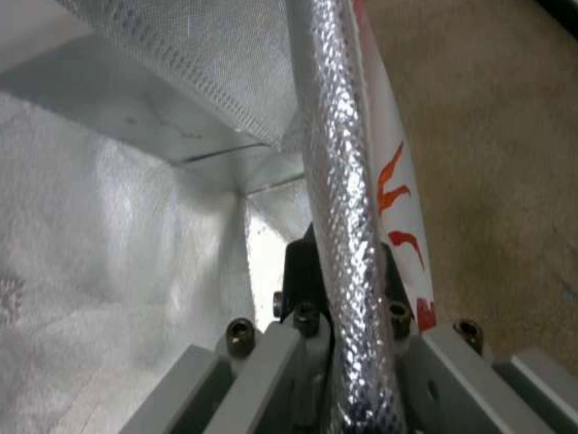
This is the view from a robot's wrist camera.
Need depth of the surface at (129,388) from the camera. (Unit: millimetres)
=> 232 millimetres
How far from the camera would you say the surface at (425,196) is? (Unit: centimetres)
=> 63.5 centimetres
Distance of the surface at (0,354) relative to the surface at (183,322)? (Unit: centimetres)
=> 11.3 centimetres
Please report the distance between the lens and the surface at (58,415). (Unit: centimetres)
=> 20.1 centimetres
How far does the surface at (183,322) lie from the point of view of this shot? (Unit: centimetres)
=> 27.1 centimetres
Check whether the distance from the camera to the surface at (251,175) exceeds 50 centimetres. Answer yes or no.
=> no
